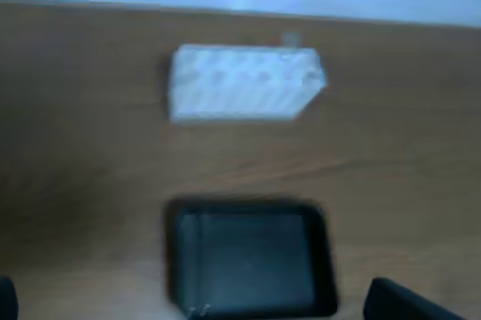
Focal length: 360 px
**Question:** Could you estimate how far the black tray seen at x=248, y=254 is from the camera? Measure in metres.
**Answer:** approximately 0.438 m

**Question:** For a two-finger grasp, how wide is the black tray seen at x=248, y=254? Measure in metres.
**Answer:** approximately 0.141 m

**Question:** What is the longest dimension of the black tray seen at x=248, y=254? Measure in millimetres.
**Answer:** approximately 198 mm

